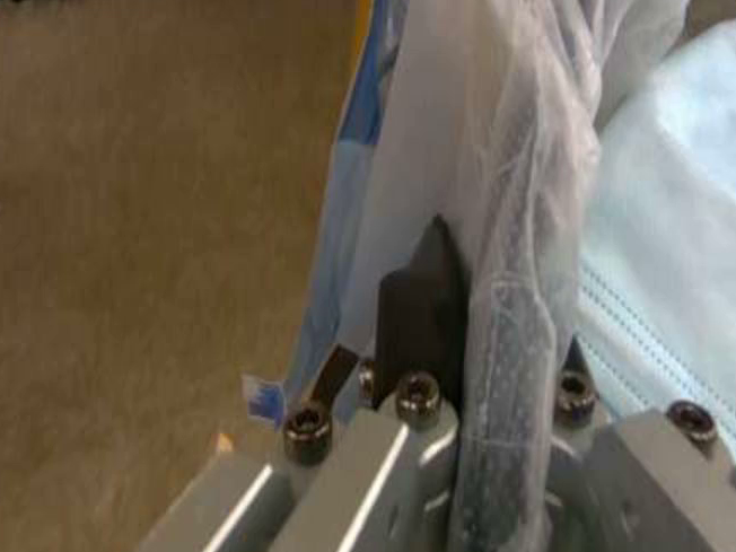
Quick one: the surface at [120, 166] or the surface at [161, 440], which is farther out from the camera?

The surface at [120, 166] is further away.

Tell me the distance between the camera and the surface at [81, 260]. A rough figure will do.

I'd say 65 cm.

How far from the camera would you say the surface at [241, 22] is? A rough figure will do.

Estimated at 92 cm.

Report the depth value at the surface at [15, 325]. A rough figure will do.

I'd estimate 60 cm.

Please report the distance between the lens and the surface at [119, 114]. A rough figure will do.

Approximately 77 cm.

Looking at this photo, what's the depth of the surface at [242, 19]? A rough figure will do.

It's about 92 cm away.

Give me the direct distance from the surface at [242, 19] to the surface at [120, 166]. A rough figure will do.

I get 31 cm.

